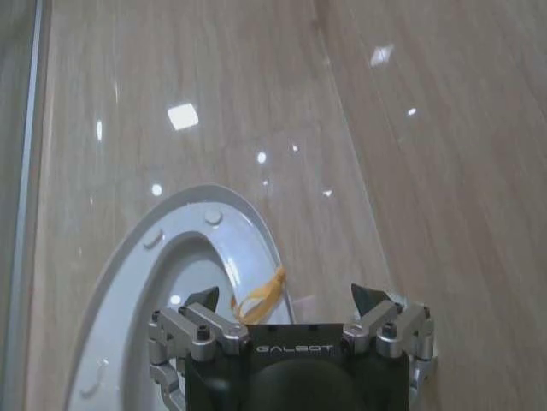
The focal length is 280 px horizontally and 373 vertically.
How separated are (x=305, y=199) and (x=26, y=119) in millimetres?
1019

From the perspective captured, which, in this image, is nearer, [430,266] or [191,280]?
[430,266]

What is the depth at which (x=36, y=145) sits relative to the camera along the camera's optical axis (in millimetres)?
978

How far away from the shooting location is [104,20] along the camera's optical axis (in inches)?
44.75

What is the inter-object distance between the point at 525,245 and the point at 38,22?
5.233ft

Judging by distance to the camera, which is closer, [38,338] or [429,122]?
[429,122]

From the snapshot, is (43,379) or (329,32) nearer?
(43,379)

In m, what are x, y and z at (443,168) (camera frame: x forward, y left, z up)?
(0.387, -0.230, 0.044)

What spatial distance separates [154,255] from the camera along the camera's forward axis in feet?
1.777

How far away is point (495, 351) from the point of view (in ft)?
1.128

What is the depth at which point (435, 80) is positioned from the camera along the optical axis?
0.381 metres

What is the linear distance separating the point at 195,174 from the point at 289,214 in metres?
0.327

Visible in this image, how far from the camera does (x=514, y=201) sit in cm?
28.0

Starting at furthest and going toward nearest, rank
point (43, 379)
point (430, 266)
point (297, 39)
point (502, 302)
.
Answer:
point (297, 39), point (43, 379), point (430, 266), point (502, 302)

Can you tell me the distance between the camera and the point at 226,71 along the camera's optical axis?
1.021 metres

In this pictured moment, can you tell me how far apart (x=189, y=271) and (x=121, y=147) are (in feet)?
1.943

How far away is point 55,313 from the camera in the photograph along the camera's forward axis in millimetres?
797

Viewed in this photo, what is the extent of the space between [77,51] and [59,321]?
0.796 metres

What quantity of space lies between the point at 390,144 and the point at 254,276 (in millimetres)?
322

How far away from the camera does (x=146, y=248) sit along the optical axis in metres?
0.550

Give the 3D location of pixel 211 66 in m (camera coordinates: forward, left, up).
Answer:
(1.033, 0.246, 0.399)

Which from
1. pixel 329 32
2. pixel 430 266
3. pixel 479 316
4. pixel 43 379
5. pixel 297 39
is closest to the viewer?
pixel 479 316

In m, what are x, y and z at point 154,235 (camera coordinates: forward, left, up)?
(0.558, 0.248, -0.037)
